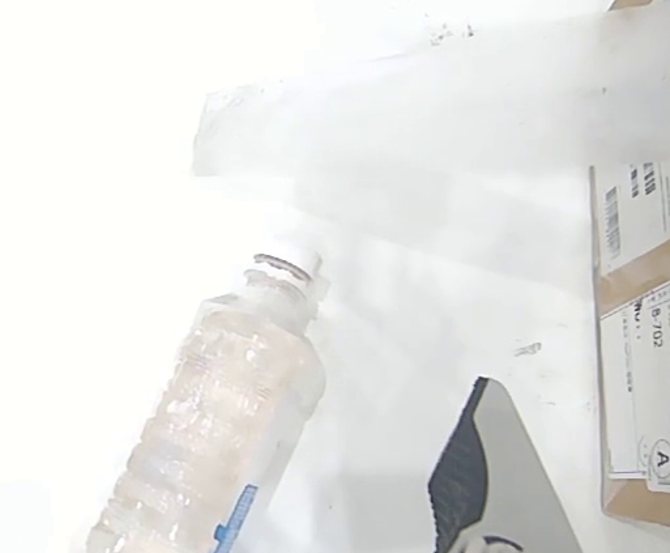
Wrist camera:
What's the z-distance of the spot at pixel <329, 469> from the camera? Around 0.312 metres.
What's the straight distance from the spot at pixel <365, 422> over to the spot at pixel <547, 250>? Around 0.124 metres.
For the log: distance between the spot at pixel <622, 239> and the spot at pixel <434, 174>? Around 0.091 metres.
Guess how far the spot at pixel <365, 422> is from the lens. Around 0.319 metres.
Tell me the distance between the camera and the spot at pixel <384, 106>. Around 0.361 metres.
